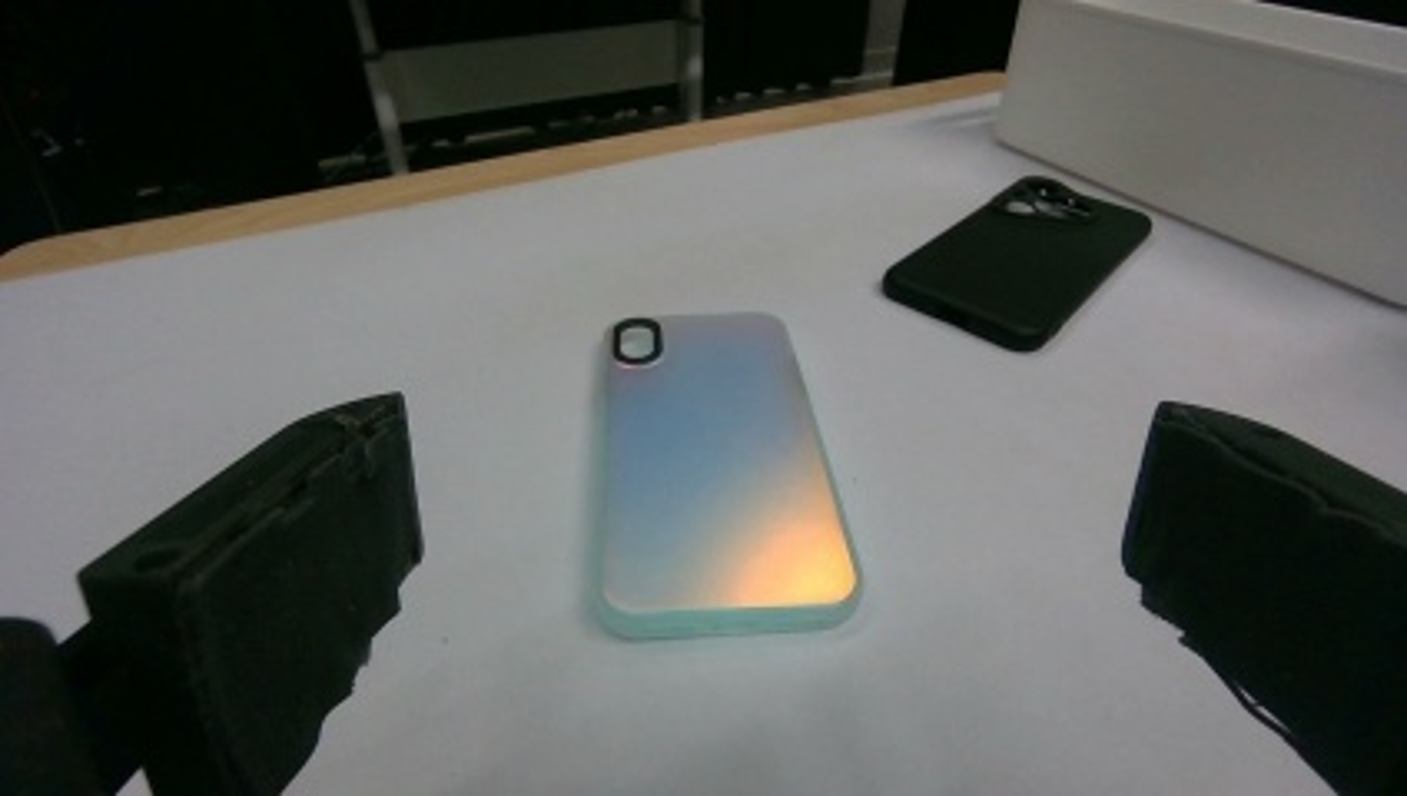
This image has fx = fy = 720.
- Work out how far the black phone near [1010, 273] is from the case near [725, 555].
- About 213 millimeters.
- How wide is the case near [725, 555], so I know how far to open the claw?
- About 71 millimeters.
- please estimate depth for the black phone near [1010, 273]
- About 333 millimeters.
